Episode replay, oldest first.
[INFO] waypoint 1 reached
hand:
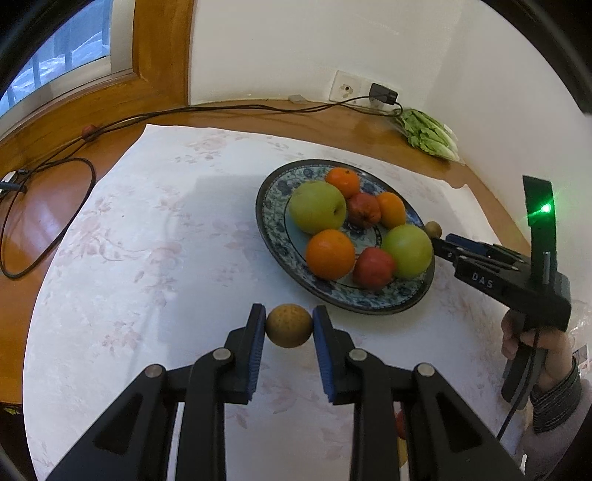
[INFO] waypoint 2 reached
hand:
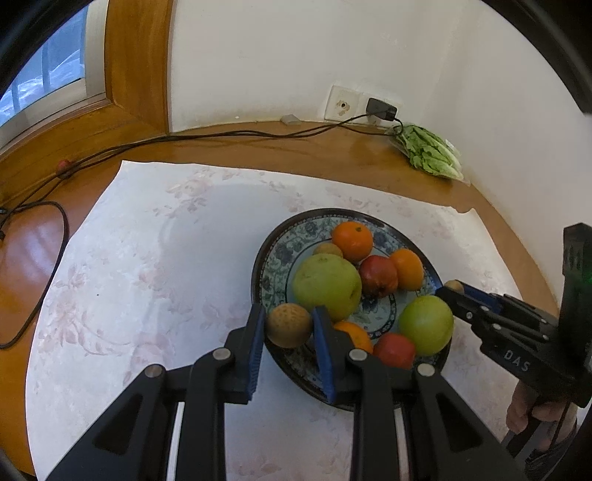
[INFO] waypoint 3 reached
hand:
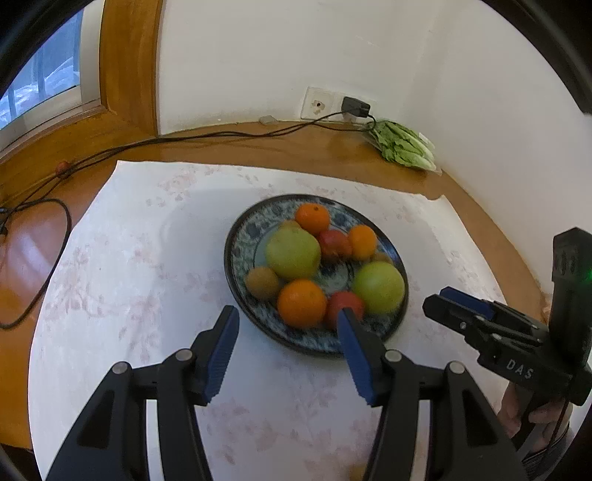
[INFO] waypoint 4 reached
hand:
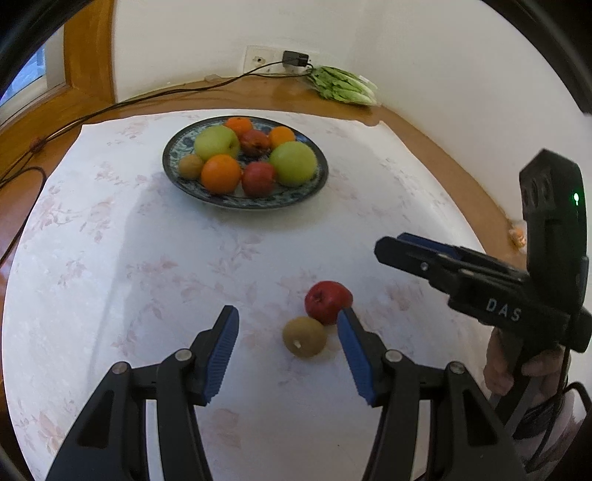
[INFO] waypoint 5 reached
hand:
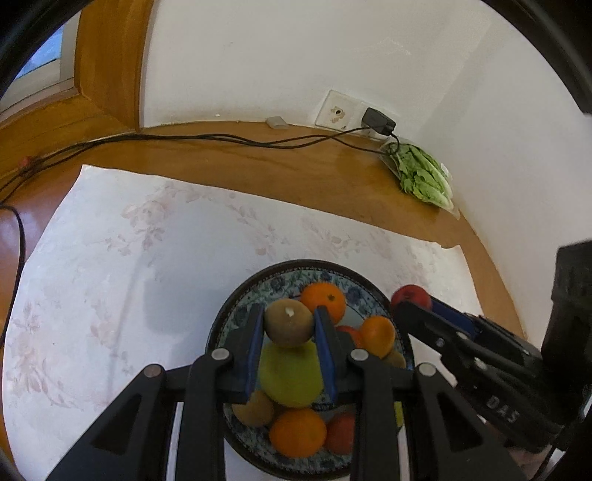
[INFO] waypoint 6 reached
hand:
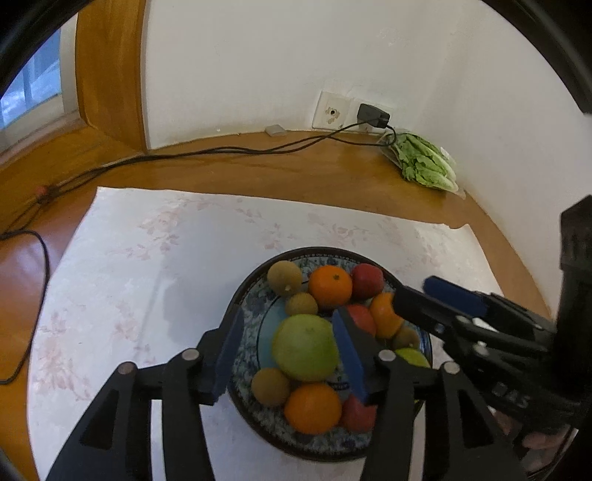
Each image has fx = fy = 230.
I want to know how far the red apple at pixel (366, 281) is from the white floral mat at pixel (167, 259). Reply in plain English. My estimate is 171mm.
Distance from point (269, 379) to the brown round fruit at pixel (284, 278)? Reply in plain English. approx 70mm
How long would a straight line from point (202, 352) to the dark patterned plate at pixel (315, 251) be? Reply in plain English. Around 140mm, point to point.
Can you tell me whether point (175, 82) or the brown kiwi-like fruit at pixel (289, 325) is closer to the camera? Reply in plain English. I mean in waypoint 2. Closer: the brown kiwi-like fruit at pixel (289, 325)
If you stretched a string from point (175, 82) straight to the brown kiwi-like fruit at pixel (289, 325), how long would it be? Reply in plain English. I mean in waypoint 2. I'd say 375mm.
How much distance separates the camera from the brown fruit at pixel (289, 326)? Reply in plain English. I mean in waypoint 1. 108mm or so.
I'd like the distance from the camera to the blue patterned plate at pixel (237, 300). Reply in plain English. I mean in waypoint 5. About 148mm.
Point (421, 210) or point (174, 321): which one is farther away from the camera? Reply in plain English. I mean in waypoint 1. I think point (421, 210).
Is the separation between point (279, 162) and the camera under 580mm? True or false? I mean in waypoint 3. True.
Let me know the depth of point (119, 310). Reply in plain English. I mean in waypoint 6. Point (119, 310) sits about 141mm away.
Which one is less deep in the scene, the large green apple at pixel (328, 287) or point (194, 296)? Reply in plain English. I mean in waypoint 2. Looks like the large green apple at pixel (328, 287).
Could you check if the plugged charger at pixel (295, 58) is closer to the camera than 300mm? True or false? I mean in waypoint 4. False.
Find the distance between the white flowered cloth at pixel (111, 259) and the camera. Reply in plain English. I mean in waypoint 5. Its depth is about 142mm.
